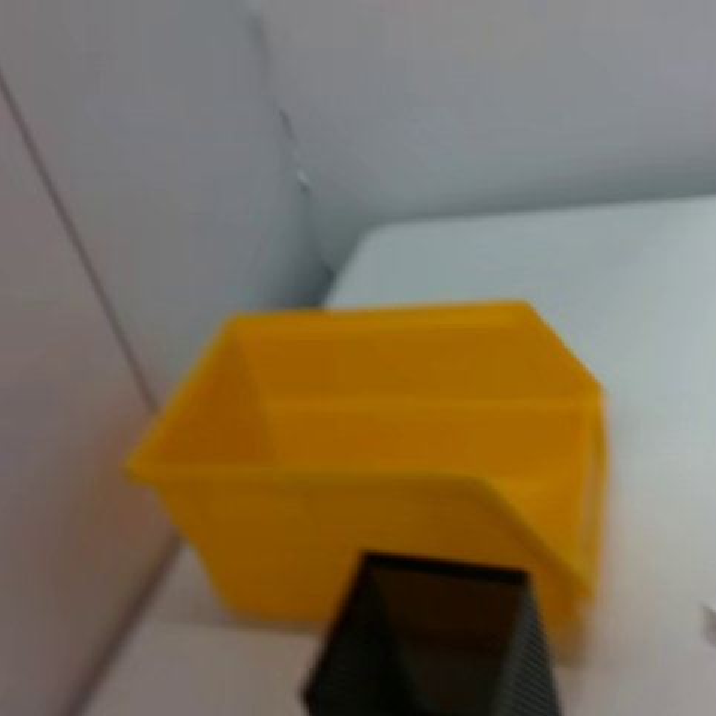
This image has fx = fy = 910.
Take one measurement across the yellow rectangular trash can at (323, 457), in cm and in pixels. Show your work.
Real size: about 24.5 cm
Opposite edges: (137, 450), (605, 468)
Size in the image = sqrt((605 - 137)^2 + (468 - 450)^2) = 468 px
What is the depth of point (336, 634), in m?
0.353
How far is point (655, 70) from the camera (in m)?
0.769
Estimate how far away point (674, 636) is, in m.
0.437
